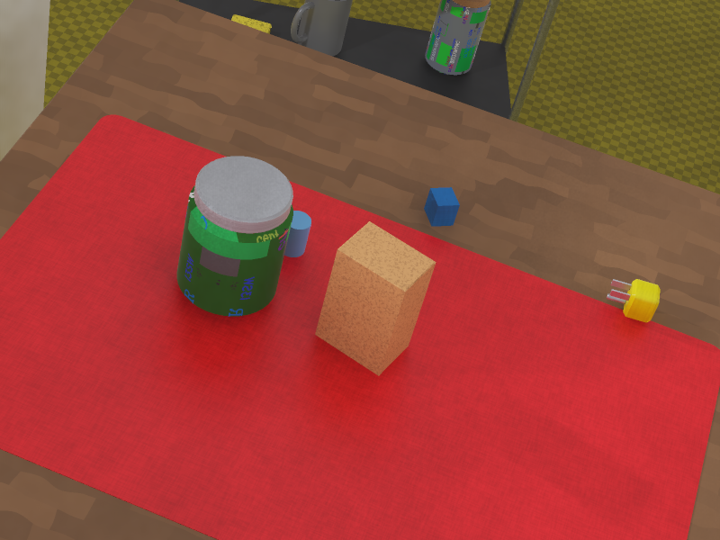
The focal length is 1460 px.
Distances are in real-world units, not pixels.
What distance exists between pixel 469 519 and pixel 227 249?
0.875 feet

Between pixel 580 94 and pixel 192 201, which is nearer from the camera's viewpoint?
pixel 192 201

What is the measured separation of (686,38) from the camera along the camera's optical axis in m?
3.040

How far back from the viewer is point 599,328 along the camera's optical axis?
4.001 feet

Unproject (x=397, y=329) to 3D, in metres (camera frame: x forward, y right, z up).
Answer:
(1.105, 0.028, -0.045)

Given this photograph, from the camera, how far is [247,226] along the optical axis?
1.075m

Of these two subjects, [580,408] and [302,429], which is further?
[580,408]

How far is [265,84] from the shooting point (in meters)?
1.365

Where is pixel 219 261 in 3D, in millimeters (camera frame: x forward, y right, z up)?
(1098, -106, 6)

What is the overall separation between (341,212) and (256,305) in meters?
0.155

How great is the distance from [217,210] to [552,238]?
1.153 ft

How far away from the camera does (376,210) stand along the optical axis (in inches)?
50.01

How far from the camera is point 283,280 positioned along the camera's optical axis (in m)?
1.186

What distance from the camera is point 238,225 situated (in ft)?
3.523

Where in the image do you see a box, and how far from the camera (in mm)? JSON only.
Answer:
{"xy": [373, 297], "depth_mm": 1088}

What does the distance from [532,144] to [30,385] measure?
1.820 feet

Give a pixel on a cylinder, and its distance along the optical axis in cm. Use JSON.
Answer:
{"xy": [298, 234], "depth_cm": 118.8}

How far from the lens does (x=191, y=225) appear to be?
1.099 m
